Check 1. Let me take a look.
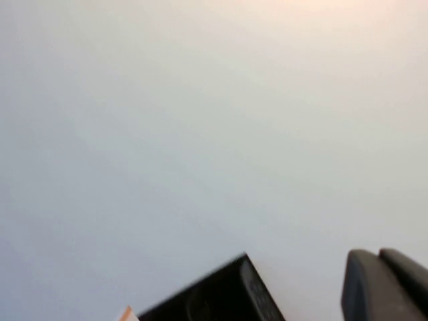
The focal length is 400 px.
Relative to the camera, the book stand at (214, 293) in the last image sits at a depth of 21 in.
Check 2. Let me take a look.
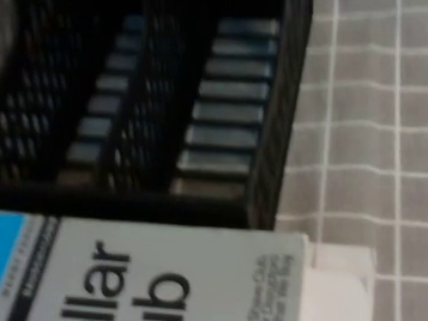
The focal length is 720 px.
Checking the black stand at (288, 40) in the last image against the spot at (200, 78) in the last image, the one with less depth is the black stand at (288, 40) in the last image.
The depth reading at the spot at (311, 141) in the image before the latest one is 23 in.
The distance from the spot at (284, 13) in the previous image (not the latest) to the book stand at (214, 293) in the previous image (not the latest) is 16 in.
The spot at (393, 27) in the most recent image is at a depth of 22 in.
